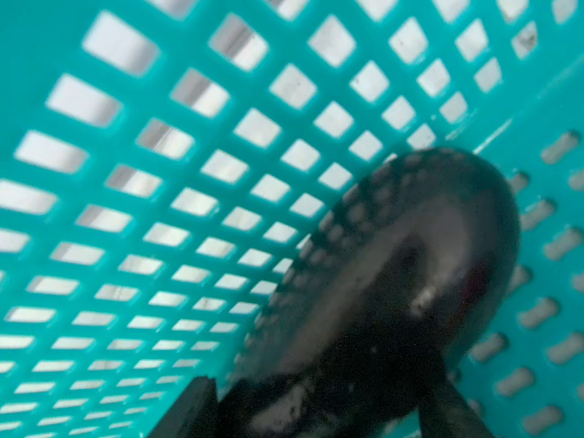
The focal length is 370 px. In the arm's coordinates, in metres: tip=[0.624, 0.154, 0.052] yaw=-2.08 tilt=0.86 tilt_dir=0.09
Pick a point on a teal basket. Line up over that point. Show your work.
Teal basket: at (175, 48)
Going straight down, the gripper lands at: (311, 391)
Error right in the image ≈ 0.009 m (as if seen from straight overhead; perspective puts the point's pixel left of the landing spot)
Error up in the image ≈ 0.061 m
Image right, in the arm's axes = (cos(yaw), sin(yaw)) = (cos(-2.08), sin(-2.08)) = (-0.487, -0.873)
Image up, in the arm's axes = (-sin(yaw), cos(yaw)) = (0.873, -0.487)
Move = error right × image right + error up × image up = 0.009 × (-0.487, -0.873) + 0.061 × (0.873, -0.487) = (0.049, -0.038) m
Goal = tip + move = (0.624, 0.154) + (0.049, -0.038) = (0.673, 0.116) m
Distance to move = √(0.049² + (-0.038)²) = 0.062 m
Lined up before the move (within 0.02 m)? 0.062 ≥ 0.02, so no
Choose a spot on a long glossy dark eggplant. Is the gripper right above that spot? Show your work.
Long glossy dark eggplant: at (388, 296)
Going straight down, the gripper lands at: (311, 391)
Error right in the image ≈ 0.026 m
Error up in the image ≈ 0.024 m
Image right, in the arm's axes = (cos(yaw), sin(yaw)) = (cos(-2.08), sin(-2.08)) = (-0.487, -0.873)
Image up, in the arm's axes = (-sin(yaw), cos(yaw)) = (0.873, -0.487)
Move = error right × image right + error up × image up = 0.026 × (-0.487, -0.873) + 0.024 × (0.873, -0.487) = (0.008, -0.034) m
Goal = tip + move = (0.624, 0.154) + (0.008, -0.034) = (0.632, 0.120) m
Distance to move = √(0.008² + (-0.034)²) = 0.035 m
Lined up (within 0.02 m)? 0.035 ≥ 0.02, so no
